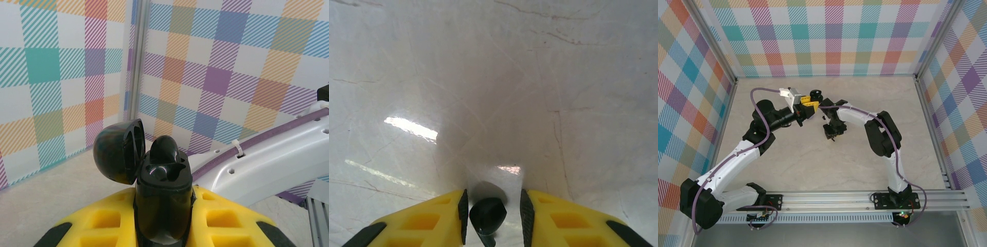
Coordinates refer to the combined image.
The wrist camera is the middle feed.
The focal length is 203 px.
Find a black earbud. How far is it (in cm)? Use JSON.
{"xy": [487, 216], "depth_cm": 8.6}
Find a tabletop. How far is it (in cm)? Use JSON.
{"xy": [483, 78], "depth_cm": 7.1}
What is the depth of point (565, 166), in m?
0.083
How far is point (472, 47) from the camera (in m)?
0.068
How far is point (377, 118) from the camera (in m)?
0.082
